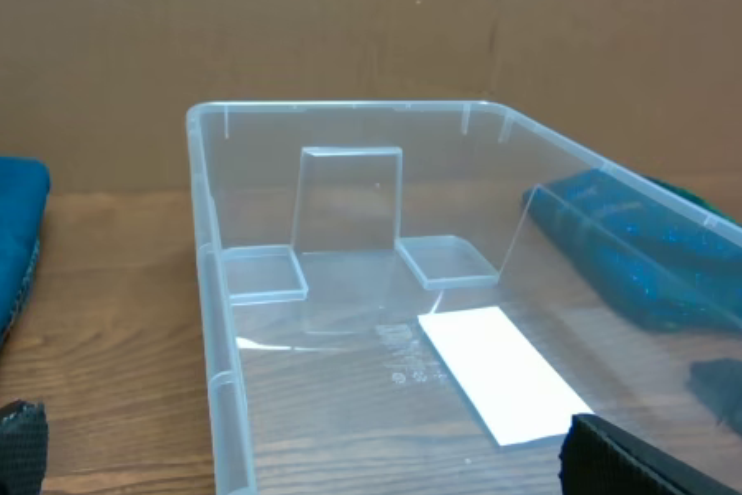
[INFO] the white label horizontal side vs hand: right
[INFO] jaw tips to the container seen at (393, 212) forward along the approach axis: 15 inches
[INFO] hand lateral shift for the container: right by 3 inches
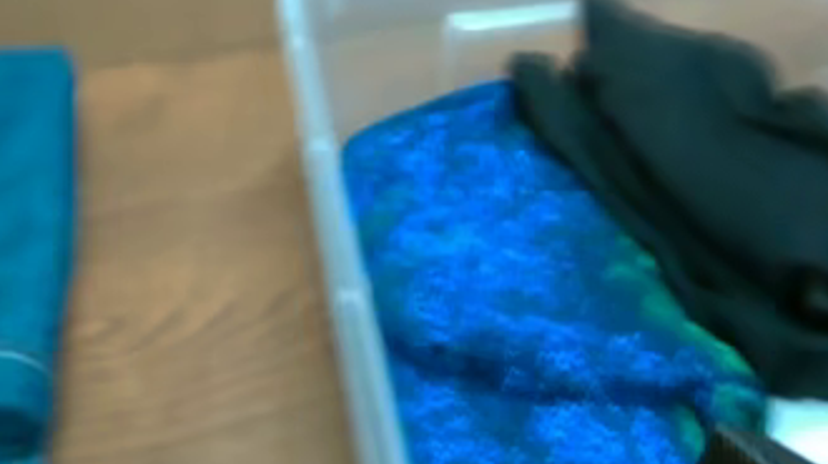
[INFO] the container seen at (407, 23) horizontal side vs hand: right
[INFO] jaw tips to the container forward along the approach axis: 15 inches
[INFO] hand lateral shift for the black garment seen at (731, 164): right by 8 inches
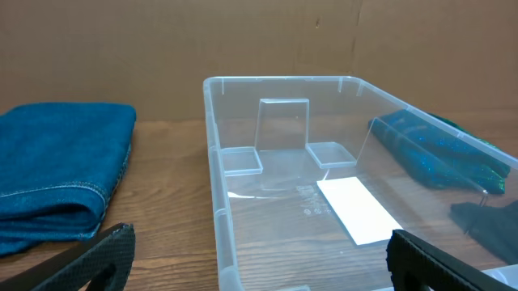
[INFO] the denim seen at (65, 140) horizontal side vs hand: left
[INFO] jaw tips to the denim seen at (65, 140) forward along the approach axis: 11 inches
[INFO] hand lateral shift for the container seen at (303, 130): right by 3 inches
